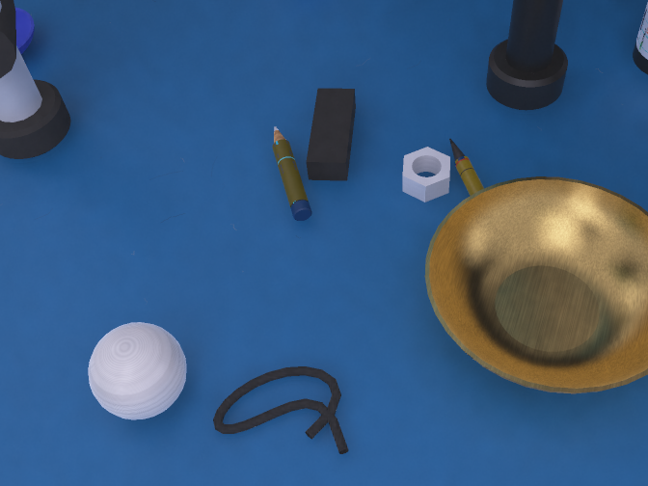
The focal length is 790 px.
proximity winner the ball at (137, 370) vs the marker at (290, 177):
The ball
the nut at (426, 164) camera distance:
67.1 cm
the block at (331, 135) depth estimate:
68.1 cm
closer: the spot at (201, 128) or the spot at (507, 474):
The spot at (507, 474)
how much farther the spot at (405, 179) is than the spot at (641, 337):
10.3 cm
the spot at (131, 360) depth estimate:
51.5 cm
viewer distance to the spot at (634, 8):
78.5 cm
